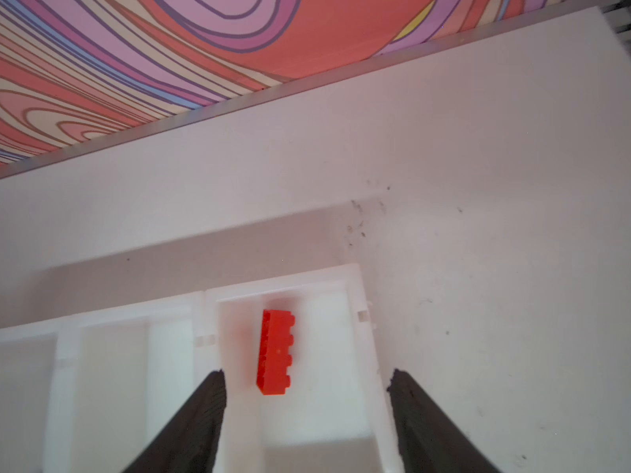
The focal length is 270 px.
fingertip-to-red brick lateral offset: Left 24 millimetres.
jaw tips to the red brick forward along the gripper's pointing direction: 97 millimetres.
